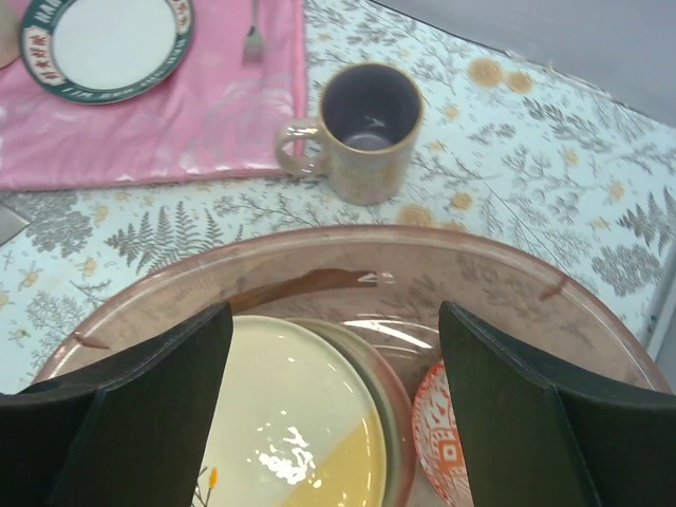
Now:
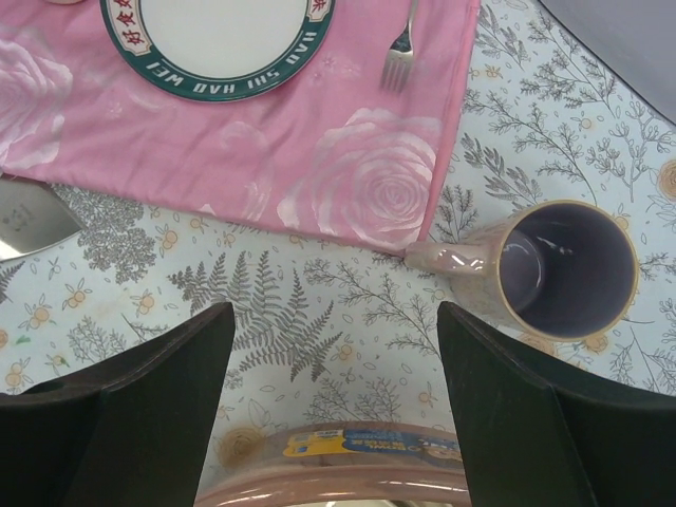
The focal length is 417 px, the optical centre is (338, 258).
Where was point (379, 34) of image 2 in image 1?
[233, 32]
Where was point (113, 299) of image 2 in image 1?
[61, 271]
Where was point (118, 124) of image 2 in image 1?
[47, 136]
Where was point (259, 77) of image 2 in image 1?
[149, 78]
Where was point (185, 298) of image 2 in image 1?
[121, 254]
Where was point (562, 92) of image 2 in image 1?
[379, 37]
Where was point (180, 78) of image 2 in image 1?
[89, 94]
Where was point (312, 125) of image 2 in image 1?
[196, 101]
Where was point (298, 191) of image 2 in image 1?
[194, 147]
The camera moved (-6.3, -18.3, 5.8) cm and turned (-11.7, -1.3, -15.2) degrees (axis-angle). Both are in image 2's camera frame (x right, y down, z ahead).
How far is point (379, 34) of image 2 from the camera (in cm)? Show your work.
Match in image 1: (233, 32)
Lens distortion: small
Without the rotation = (233, 32) rotated by (11.7, 1.3, 15.2) degrees = (312, -115)
Disparity in y = -115 − 34 = -149 px
Pixels from centre = -115 − 258 = -373 px
Depth = (focal length × move down − pixels from centre × move ahead) / disparity = (417 × (-18.3) − (-373) × 5.8) / (-149) = (-7631.1 − (-2163.4)) / (-149) = -5467.7 / (-149) = 36.7 cm
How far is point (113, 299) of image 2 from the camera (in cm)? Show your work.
Match in image 1: (61, 271)
Lens distortion: small
Without the rotation = (61, 271) rotated by (11.7, 1.3, 15.2) degrees = (83, 113)
Disparity in y = 113 − 299 = -186 px
Pixels from centre = 113 − 258 = -145 px
Depth = (focal length × move down − pixels from centre × move ahead) / disparity = (417 × (-18.3) − (-145) × 5.8) / (-186) = (-7631.1 − (-841)) / (-186) = -6790.1 / (-186) = 36.5 cm
